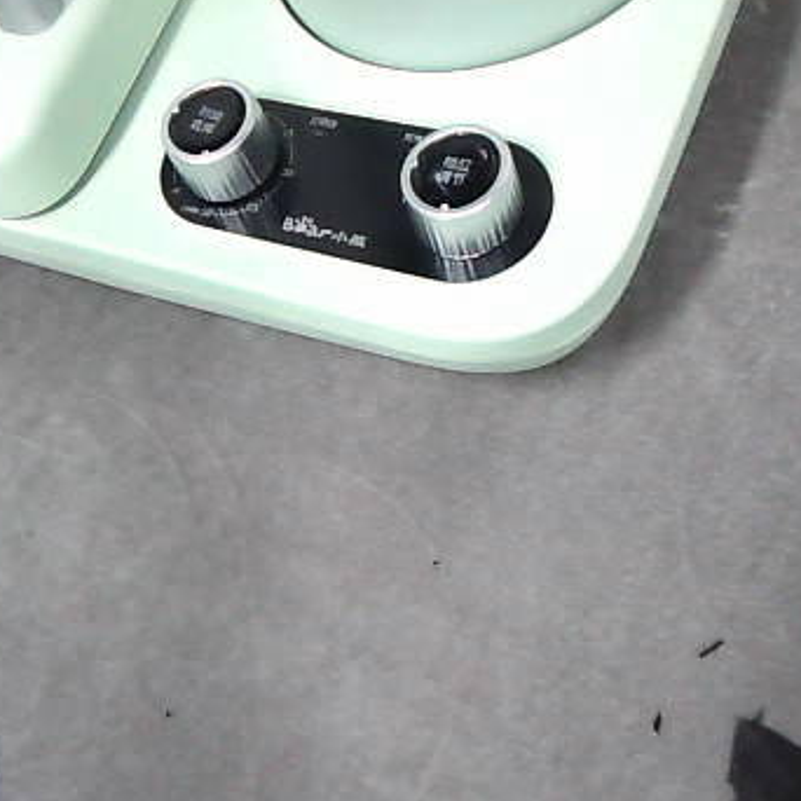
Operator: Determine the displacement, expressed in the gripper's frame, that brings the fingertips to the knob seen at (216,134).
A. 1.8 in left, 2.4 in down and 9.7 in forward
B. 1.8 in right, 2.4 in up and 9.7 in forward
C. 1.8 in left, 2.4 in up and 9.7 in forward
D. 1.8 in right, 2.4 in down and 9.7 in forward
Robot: C.
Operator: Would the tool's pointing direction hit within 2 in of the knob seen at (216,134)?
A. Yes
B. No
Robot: B.
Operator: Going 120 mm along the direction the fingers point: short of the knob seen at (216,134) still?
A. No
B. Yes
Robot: B.
